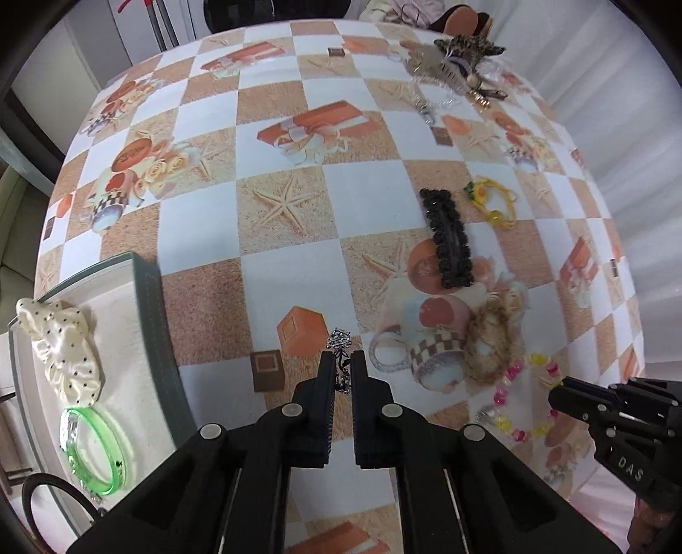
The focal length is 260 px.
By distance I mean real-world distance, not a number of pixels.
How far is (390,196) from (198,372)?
0.597 feet

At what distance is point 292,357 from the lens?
154 millimetres

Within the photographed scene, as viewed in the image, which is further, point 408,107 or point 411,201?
point 408,107

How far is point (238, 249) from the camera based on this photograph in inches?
6.45

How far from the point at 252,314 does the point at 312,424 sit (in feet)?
0.32

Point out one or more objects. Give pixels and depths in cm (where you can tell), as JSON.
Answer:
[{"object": "small silver filigree ring", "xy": [339, 341]}, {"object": "cream dotted scrunchie", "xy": [64, 341]}, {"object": "green bangle", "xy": [96, 452]}, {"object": "grey jewelry tray", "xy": [149, 307], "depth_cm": 12.9}]

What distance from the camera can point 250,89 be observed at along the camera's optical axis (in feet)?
0.64

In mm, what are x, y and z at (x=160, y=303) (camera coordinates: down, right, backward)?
(8, -122, -144)

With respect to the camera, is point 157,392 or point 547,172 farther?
point 547,172

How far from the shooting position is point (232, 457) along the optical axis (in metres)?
0.06

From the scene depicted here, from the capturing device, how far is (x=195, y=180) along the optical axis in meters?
0.17

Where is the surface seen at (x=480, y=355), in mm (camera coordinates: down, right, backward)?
(47, 99, -169)

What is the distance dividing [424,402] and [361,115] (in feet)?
0.79

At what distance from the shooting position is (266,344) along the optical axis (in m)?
0.15

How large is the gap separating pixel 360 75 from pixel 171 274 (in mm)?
272

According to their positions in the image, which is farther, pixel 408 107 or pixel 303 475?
pixel 408 107

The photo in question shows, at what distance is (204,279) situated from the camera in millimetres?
157

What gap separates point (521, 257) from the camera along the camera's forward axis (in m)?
0.19
